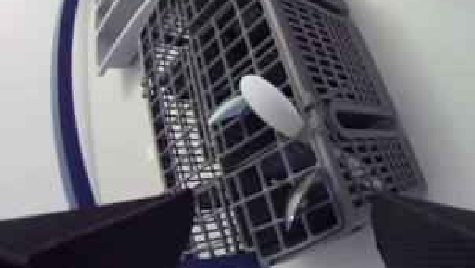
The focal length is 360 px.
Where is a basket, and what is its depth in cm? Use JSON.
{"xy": [250, 18], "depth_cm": 20.6}
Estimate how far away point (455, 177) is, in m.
0.231
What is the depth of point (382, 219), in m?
0.101
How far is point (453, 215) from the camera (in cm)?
6.9
